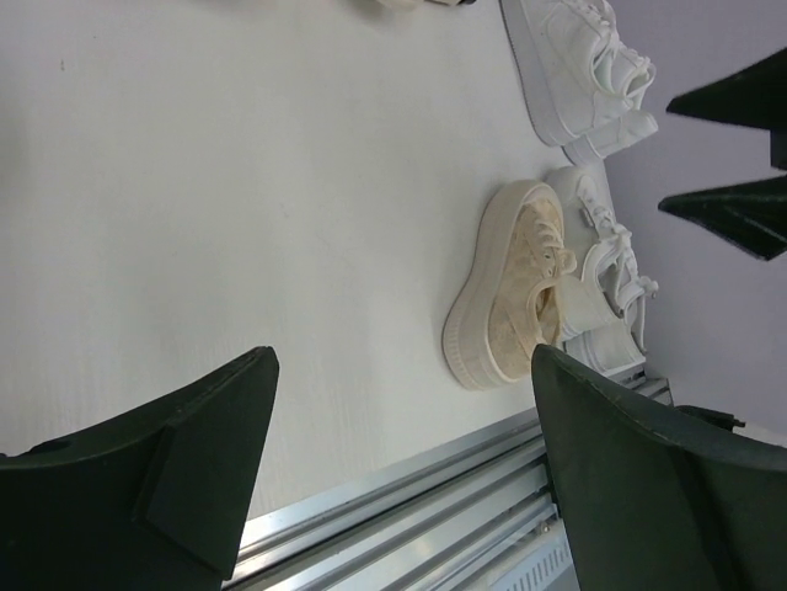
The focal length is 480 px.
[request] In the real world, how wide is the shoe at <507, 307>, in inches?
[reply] 3.6
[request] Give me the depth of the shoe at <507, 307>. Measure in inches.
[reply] 16.4
